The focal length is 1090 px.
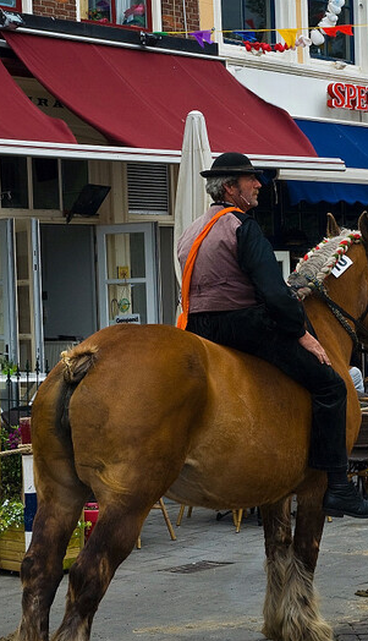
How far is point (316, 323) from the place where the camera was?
6.31 metres

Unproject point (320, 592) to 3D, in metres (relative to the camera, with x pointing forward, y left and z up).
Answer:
(7.43, -0.94, -1.86)

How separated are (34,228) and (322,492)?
22.9ft

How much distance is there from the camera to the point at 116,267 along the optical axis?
1397 centimetres

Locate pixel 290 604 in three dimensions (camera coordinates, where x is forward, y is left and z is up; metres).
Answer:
(6.03, -0.59, -1.58)

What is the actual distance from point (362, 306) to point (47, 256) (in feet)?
27.9

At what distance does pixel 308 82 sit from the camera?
15.8 m

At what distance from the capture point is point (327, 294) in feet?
21.2

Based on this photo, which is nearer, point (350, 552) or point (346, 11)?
point (350, 552)

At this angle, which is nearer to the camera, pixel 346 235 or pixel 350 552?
pixel 346 235

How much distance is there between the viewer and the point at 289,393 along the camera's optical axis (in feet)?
18.7

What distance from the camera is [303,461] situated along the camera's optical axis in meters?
5.82

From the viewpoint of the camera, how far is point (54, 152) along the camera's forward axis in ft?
33.5

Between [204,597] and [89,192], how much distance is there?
7014mm

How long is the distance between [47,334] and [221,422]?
30.5 ft

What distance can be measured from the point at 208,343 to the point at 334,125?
36.3ft

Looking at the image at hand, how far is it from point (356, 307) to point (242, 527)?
3.75 m

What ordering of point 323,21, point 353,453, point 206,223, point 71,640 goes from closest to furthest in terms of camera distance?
1. point 71,640
2. point 206,223
3. point 353,453
4. point 323,21

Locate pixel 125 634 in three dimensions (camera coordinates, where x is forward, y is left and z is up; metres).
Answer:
(6.62, 0.36, -1.91)

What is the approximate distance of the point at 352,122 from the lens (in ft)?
53.0

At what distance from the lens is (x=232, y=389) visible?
536 cm

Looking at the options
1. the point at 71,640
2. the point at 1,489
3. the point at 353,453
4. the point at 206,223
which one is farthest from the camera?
the point at 353,453

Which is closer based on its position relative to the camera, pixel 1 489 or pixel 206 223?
pixel 206 223
